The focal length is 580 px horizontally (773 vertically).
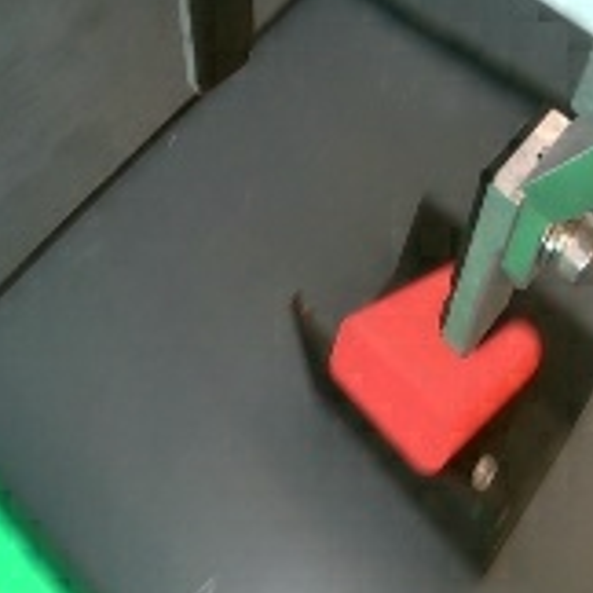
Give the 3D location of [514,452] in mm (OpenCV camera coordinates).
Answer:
(113, 61, 299)

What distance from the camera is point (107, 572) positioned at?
315mm

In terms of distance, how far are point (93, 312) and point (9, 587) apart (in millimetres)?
153

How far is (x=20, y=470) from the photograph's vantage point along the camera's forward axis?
1.149ft

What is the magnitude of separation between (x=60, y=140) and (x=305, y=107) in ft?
0.598

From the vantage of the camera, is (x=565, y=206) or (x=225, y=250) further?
(x=225, y=250)

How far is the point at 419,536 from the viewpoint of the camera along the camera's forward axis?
0.976ft

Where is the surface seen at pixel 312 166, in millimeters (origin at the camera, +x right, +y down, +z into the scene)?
(12, -70, 412)

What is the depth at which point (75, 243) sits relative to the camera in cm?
42.0

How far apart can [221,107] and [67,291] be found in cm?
15.8

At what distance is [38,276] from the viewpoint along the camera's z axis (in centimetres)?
41.2

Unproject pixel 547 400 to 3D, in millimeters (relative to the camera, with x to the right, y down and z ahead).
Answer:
(133, 42, 305)

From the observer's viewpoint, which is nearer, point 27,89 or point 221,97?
point 27,89

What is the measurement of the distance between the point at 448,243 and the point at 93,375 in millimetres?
231

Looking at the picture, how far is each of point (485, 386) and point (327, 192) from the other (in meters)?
0.176

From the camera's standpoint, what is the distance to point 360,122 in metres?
0.422

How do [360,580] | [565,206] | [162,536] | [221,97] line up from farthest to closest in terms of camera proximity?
1. [221,97]
2. [162,536]
3. [360,580]
4. [565,206]

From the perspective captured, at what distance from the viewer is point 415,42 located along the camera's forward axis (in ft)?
1.464

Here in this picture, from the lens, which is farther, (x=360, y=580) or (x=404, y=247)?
(x=404, y=247)

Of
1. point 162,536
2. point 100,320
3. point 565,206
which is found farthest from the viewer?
point 100,320

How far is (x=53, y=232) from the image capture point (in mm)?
425

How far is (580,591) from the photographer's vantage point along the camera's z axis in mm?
274

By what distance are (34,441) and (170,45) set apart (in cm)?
24.0
